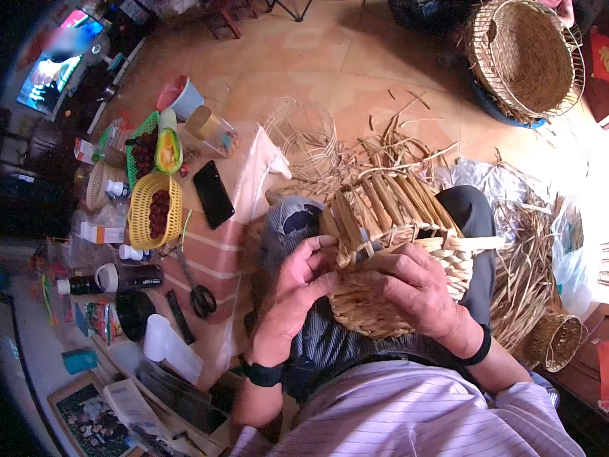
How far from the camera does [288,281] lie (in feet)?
0.964

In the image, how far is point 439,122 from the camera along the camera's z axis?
30.93 inches

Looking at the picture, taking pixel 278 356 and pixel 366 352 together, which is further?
pixel 366 352

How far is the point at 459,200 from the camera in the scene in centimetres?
36.9

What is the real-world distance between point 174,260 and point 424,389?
0.603m

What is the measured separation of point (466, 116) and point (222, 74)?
1.300 meters

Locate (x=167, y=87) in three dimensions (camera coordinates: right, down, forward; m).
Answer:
(-0.800, -0.791, 0.977)

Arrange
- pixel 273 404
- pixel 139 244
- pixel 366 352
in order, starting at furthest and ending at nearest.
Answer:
pixel 139 244 → pixel 366 352 → pixel 273 404

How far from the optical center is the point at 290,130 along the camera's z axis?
1043 millimetres

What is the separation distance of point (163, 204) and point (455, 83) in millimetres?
1235

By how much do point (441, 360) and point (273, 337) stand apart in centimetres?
27.5

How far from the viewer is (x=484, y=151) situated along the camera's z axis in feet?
2.371

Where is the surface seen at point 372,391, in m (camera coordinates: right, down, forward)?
(0.086, 0.221, 0.249)

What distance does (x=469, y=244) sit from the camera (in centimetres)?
27.5

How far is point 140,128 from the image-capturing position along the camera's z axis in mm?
590

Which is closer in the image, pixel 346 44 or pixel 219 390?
pixel 219 390

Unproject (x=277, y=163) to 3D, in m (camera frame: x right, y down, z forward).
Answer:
(-0.072, -0.173, 0.604)

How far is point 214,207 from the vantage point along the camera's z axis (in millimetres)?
520

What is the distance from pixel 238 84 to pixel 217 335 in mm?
1183

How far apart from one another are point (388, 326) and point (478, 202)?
0.939 feet

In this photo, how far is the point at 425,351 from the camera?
1.032 feet

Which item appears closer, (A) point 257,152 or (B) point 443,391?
(B) point 443,391

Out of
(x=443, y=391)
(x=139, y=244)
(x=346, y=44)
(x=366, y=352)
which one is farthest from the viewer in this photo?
(x=346, y=44)
